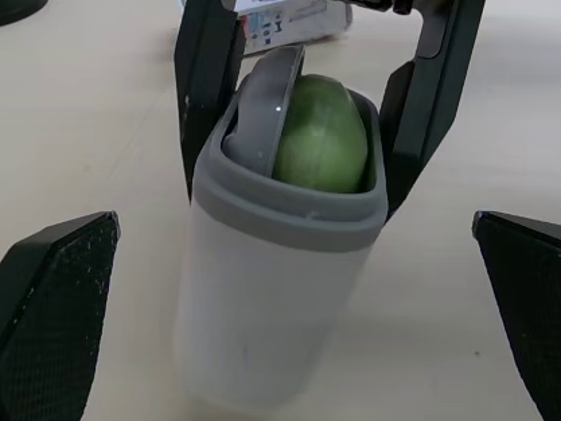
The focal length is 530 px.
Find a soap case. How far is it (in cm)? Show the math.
Location: (276, 283)
Edges: (192, 196), (359, 273)
Span in the image = sqrt((359 - 192)^2 + (273 - 196)^2) = 184 px
Actual span ≈ 4.0 cm
Depth = focal length * actual span / span in the image = 530 * 4.0 / 184 = 11.5 cm
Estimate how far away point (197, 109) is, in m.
0.13
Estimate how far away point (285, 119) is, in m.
0.12
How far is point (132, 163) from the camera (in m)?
0.30
